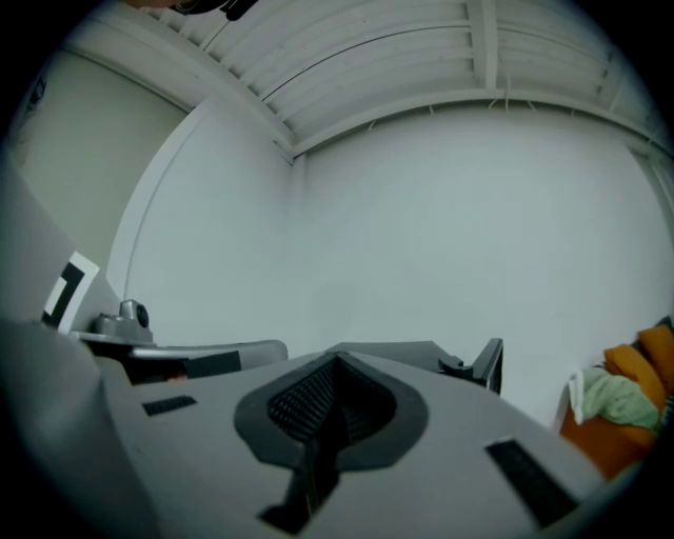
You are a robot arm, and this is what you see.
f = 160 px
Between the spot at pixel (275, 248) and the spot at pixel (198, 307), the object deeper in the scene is the spot at pixel (275, 248).
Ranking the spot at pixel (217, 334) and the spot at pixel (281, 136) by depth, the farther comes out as the spot at pixel (281, 136).
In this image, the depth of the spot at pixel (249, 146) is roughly 99.2 centimetres.
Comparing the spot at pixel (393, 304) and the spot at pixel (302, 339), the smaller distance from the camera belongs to the spot at pixel (393, 304).
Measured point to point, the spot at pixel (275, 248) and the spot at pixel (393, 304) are 91.5 centimetres apart.
